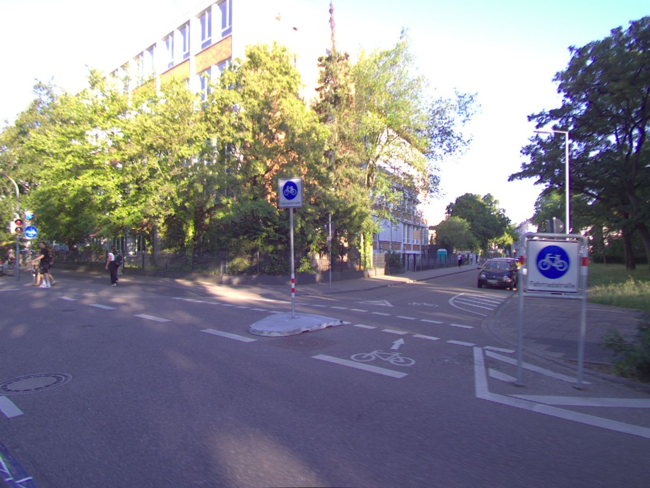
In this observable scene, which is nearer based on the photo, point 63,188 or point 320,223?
point 320,223

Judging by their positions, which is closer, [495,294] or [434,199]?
[495,294]

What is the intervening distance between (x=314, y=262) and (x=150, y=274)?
913cm

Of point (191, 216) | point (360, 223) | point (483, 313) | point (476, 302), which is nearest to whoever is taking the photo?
point (483, 313)

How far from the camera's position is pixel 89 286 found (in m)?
17.4

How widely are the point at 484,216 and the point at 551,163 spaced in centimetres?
4774

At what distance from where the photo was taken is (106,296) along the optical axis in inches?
548

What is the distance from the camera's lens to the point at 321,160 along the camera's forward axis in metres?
18.7

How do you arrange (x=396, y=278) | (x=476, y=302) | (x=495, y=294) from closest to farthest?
1. (x=476, y=302)
2. (x=495, y=294)
3. (x=396, y=278)

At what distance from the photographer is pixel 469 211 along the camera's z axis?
2905 inches

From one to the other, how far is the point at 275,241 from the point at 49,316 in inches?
385

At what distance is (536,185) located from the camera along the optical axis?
1210 inches

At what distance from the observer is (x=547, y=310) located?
37.7ft

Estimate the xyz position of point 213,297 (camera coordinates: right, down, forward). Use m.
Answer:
(-3.92, 1.82, 14.13)

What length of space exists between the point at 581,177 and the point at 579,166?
4.04 ft

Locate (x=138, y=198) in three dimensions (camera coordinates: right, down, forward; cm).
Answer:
(-1001, -239, 2141)

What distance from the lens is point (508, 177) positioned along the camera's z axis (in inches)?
1256

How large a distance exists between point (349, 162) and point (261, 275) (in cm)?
911

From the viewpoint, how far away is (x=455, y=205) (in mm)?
77379

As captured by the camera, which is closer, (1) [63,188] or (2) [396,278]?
(1) [63,188]

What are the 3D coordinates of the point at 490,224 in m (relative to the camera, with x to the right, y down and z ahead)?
(29.20, -3.33, 72.80)

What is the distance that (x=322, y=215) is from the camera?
62.4 feet

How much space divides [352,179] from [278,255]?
28.1 ft
